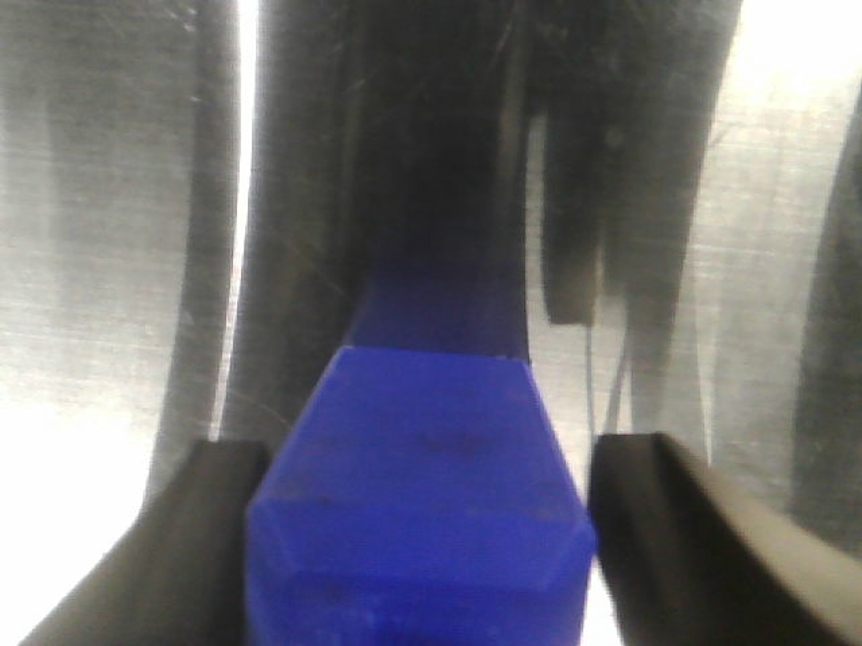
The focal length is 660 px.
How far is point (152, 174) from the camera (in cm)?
14.7
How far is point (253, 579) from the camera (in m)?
0.08
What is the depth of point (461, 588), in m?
0.08
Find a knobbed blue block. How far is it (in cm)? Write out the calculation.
Position in the image: (418, 517)
Edge pixels: (256, 496), (577, 496)
Size in the image = 577 - 256 = 321 px
True size ≈ 4.0 cm
Depth = focal length × true size / size in the image = 660 × 4.0 / 321 = 8.2 cm
